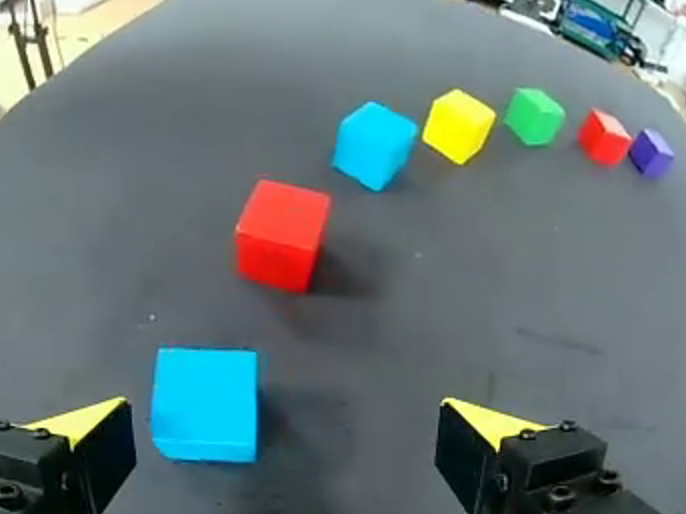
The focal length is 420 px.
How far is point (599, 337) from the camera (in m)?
0.173
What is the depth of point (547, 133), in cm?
25.9
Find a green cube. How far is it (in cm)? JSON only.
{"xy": [535, 117], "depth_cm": 25.1}
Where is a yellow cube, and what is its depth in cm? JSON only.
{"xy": [459, 123], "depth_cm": 22.5}
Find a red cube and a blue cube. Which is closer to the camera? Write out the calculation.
Red cube: pixel (285, 217), depth ~ 16.0 cm
Blue cube: pixel (205, 387), depth ~ 11.8 cm
Depths: 11.8 < 16.0
Closer: blue cube
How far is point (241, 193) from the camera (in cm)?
20.7
